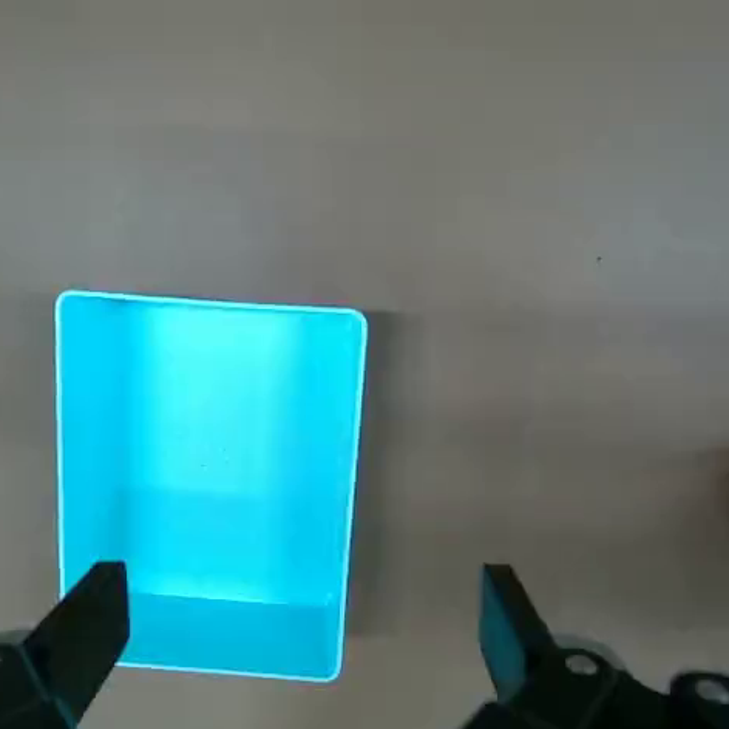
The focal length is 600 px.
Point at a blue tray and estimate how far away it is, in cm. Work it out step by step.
Location: (207, 413)
Edges: (188, 669), (212, 302)
Size in pixels = √((212 − 188)² + (669 − 302)²) = 368 px
Actual size ≈ 33.4 cm
Distance = focal length × actual size / size in pixels = 600 × 33.4 / 368 = 54.5 cm
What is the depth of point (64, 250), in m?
0.549
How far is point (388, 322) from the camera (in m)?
0.557
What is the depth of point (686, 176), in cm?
52.9
